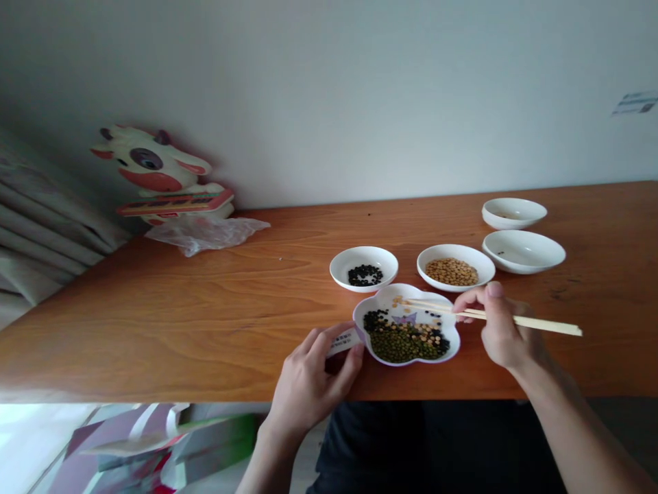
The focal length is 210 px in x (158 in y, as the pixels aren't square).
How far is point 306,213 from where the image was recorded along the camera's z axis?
64.2cm

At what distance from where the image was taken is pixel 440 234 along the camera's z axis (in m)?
0.47

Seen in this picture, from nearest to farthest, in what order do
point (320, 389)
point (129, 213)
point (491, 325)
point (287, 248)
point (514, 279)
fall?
point (491, 325)
point (320, 389)
point (514, 279)
point (287, 248)
point (129, 213)

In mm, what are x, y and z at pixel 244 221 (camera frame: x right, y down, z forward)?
(-219, -91, 601)

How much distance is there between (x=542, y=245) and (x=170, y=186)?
2.846ft

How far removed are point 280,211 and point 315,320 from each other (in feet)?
1.52

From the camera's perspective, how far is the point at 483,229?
0.46 metres

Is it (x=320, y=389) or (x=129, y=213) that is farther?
(x=129, y=213)

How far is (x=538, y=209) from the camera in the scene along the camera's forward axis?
15.58 inches

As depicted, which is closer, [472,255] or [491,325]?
[491,325]

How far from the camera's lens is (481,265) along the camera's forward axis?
325mm

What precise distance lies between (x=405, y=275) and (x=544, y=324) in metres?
0.24

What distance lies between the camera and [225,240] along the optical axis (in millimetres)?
576

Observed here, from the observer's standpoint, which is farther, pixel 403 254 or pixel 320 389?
pixel 403 254

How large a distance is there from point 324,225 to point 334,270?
238 millimetres

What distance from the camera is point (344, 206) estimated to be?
647 millimetres

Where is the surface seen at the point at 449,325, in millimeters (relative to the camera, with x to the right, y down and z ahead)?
(171, 149, 282)

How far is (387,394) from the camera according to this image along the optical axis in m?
0.24

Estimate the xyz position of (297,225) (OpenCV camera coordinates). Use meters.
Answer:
(-0.083, -0.078, 0.592)

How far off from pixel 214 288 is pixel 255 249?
0.467 feet

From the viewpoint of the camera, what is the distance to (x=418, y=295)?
0.32 m

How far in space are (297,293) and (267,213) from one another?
40.5 centimetres

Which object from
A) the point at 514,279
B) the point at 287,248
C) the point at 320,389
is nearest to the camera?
the point at 320,389
